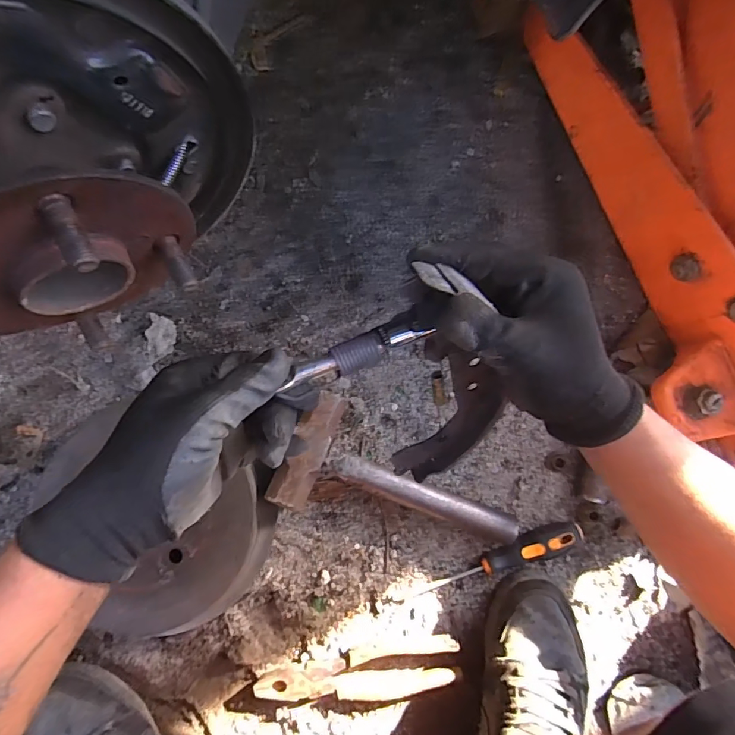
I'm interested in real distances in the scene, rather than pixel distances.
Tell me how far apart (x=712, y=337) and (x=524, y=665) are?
374 millimetres

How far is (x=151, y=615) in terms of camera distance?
447 mm

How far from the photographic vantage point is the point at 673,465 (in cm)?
25.9

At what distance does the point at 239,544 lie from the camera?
451 millimetres

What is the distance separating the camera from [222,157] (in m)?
0.294

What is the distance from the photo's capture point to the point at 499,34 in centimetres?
52.3

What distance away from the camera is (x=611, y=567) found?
50.6 centimetres

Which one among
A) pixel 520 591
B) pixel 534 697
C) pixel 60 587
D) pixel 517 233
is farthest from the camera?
pixel 517 233

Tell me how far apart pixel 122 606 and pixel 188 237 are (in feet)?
1.266

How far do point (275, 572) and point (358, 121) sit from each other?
0.532m

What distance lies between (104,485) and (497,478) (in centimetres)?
41.0

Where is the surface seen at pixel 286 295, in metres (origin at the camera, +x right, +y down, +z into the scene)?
(-0.095, -0.084, 0.527)

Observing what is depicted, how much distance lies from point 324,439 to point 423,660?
0.858 ft

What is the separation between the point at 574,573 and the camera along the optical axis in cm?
50.4

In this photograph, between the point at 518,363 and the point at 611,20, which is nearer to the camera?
the point at 518,363

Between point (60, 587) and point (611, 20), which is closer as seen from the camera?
point (60, 587)

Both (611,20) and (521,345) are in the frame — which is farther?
(611,20)

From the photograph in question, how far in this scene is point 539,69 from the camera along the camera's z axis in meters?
0.539

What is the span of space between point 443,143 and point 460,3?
0.613 feet

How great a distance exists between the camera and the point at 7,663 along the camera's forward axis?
0.193 metres

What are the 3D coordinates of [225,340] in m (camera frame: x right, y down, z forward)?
(-0.163, -0.031, 0.515)

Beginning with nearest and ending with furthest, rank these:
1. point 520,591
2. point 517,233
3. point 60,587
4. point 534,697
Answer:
point 60,587
point 534,697
point 520,591
point 517,233

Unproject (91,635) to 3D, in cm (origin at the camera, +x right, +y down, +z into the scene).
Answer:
(-29.7, 28.9, 48.5)
